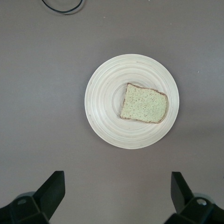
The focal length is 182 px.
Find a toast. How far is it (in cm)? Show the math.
Pixel: (144, 103)
Edge pixels: (124, 100), (167, 110)
Span in the image = √((167 - 124)² + (110 - 100)²) = 44 px
Actual span ≈ 14.3 cm
Depth = focal length · actual span / span in the image = 182 · 14.3 / 44 = 59.1 cm
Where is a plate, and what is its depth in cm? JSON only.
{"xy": [103, 103], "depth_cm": 60.4}
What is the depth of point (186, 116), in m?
0.621
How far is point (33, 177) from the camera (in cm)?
64.0
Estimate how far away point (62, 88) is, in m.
0.611
